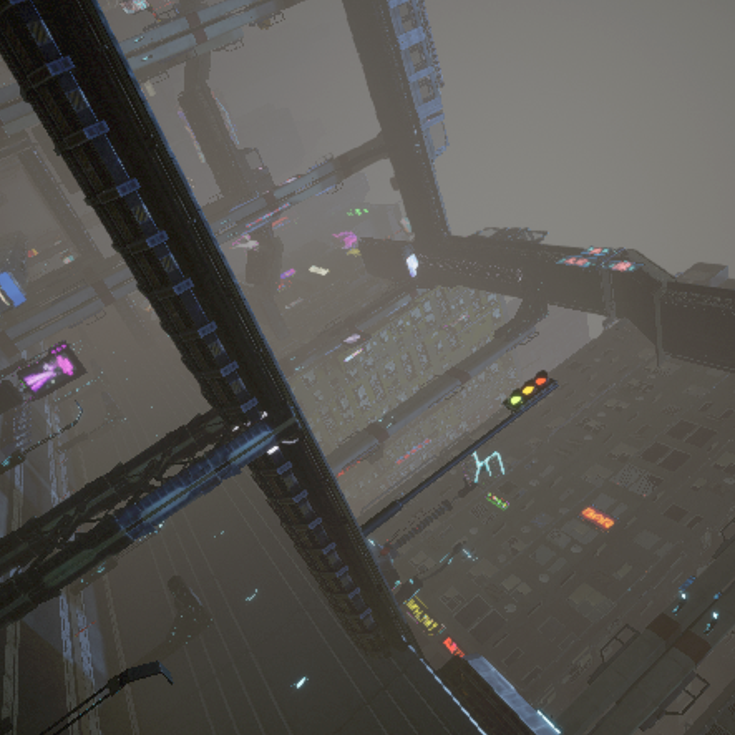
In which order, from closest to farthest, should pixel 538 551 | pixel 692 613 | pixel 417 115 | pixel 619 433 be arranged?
pixel 692 613
pixel 538 551
pixel 619 433
pixel 417 115

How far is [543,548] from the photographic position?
36347 mm

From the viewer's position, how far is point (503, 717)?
19.9 metres

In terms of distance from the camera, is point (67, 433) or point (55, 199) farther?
point (55, 199)

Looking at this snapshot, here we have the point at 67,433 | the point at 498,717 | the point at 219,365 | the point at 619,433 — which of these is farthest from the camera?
the point at 67,433

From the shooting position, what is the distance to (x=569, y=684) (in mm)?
32223

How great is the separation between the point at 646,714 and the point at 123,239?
2624 cm

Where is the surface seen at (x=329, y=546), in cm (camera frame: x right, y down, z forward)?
(-144, 646, 1882)

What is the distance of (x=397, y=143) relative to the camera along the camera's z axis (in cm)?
5357

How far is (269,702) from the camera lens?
2239 centimetres

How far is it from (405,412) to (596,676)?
2384 cm

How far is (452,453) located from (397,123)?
3185 cm

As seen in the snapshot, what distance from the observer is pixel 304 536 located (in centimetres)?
1860

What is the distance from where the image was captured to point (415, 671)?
21.7 m

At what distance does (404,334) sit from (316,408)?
54.8ft

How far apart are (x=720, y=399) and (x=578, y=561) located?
1830 cm

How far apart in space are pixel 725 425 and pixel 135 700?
4183 cm

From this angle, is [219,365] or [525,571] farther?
[525,571]

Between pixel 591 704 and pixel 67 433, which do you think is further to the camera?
pixel 67 433

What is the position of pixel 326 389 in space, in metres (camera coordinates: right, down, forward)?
(-6.15, 3.16, 74.69)

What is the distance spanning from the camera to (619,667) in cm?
2369

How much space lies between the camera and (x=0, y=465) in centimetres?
2259

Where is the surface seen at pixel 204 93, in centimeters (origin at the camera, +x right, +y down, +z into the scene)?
(-1775, -2943, 5695)
